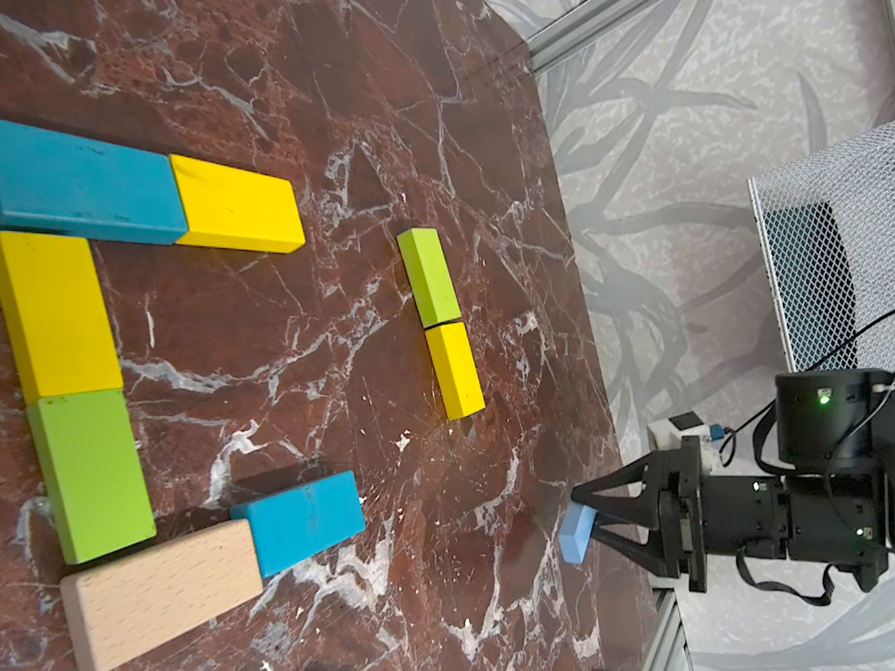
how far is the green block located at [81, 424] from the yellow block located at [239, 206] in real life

0.112 meters

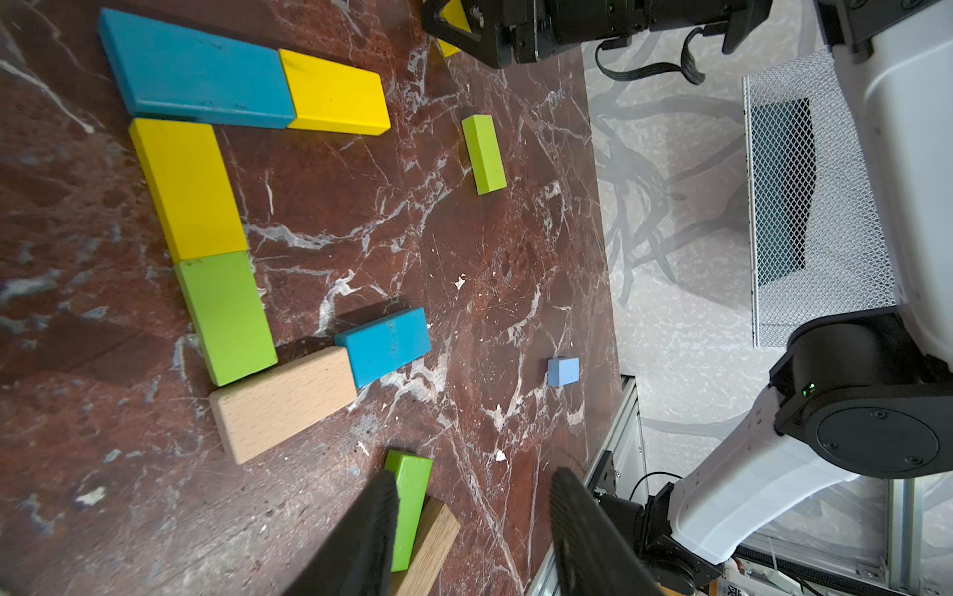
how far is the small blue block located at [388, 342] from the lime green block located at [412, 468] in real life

0.078 meters

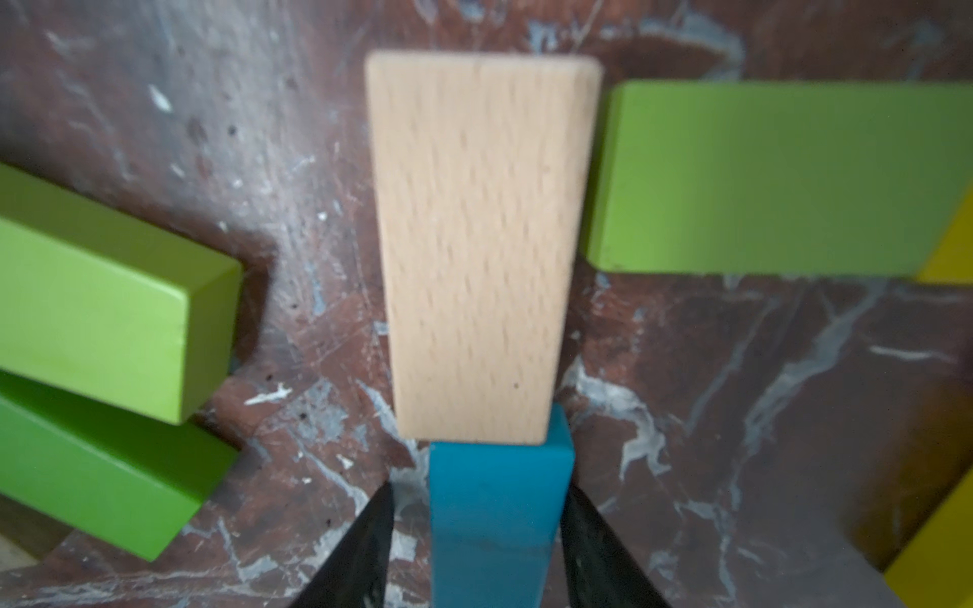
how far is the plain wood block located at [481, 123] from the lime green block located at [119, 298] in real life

0.063 meters

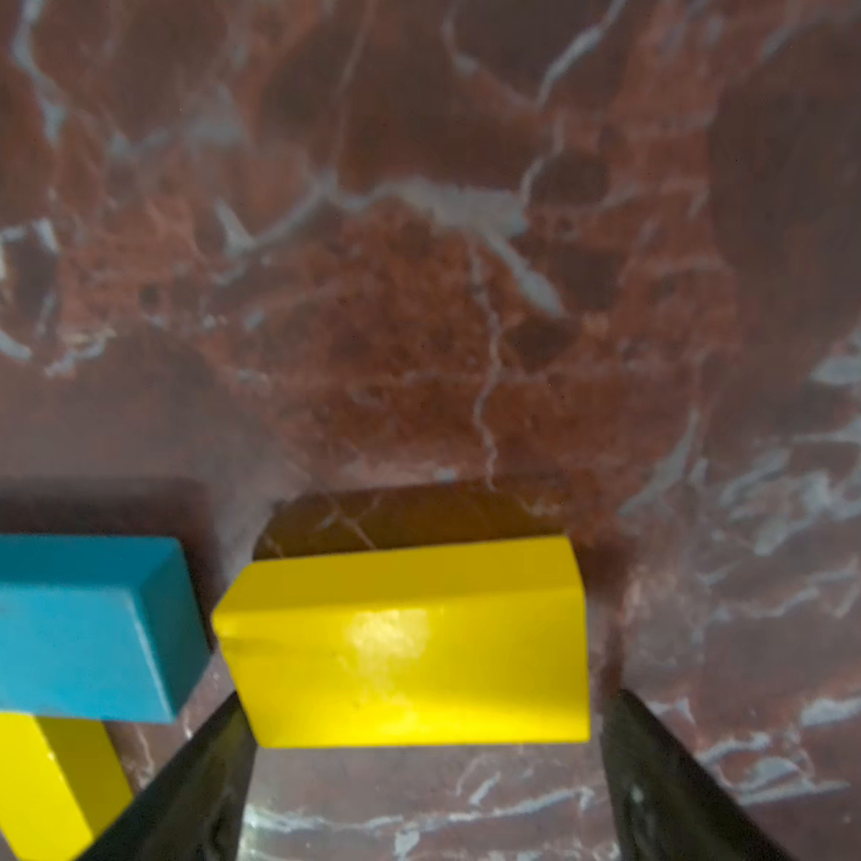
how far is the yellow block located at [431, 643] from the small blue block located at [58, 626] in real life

0.065 meters

